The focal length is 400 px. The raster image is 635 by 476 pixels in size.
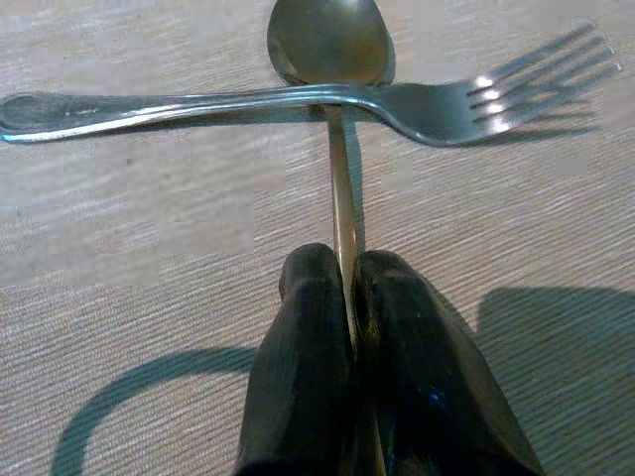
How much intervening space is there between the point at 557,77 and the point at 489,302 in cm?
8.9

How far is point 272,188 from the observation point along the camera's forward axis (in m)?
0.116

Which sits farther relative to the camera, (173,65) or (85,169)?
(173,65)

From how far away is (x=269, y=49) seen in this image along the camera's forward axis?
0.140 metres

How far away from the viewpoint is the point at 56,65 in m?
0.137

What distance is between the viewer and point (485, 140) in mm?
126

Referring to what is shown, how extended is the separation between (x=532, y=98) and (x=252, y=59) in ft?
0.315

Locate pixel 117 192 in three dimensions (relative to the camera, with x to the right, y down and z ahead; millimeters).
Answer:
(-57, -12, 114)

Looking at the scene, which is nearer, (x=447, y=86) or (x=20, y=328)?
(x=20, y=328)

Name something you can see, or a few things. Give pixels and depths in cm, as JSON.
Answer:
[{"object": "metal fork", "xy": [417, 99], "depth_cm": 13.0}]

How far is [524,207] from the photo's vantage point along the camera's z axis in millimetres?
116

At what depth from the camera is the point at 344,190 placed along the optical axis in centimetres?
11.3

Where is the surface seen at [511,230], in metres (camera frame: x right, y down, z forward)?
(0.055, -0.001, 0.112)

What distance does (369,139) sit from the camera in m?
0.125

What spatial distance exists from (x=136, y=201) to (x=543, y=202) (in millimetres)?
118

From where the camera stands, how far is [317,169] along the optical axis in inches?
4.66

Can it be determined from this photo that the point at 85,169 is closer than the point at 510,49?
Yes

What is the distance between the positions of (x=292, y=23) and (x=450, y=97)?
0.062 meters
